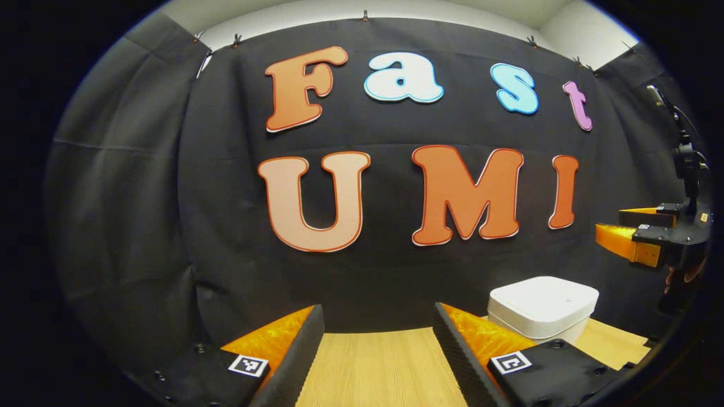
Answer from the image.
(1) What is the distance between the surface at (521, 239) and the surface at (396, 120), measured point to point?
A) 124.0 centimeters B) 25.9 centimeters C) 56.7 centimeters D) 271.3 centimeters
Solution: C)
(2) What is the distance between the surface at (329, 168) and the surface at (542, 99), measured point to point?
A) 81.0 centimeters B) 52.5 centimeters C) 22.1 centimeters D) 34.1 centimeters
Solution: A)
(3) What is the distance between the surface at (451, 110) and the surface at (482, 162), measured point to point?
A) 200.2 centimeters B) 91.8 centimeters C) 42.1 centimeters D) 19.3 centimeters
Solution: D)
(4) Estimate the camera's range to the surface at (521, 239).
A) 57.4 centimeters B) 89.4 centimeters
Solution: A)
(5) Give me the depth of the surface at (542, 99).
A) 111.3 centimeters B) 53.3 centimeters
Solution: B)
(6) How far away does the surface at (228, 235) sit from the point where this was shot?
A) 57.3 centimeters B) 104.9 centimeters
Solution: A)
